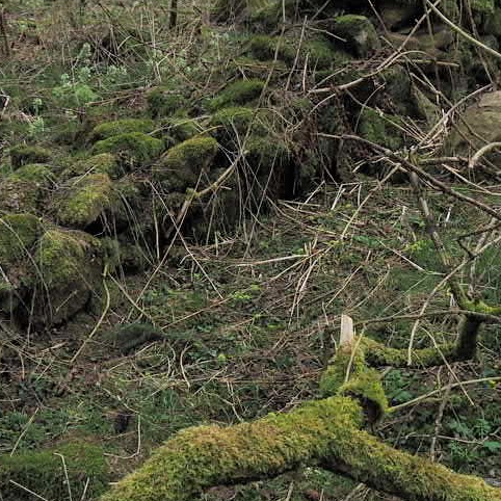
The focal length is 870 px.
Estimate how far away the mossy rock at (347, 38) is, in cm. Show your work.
Endpoints: (326, 35), (379, 35)
Physical size: about 36.3 cm
Apparent size = 379 - 326 = 53 px
Distance = focal length * physical size / apparent size = 870 * 36.3 / 53 = 595.9 cm
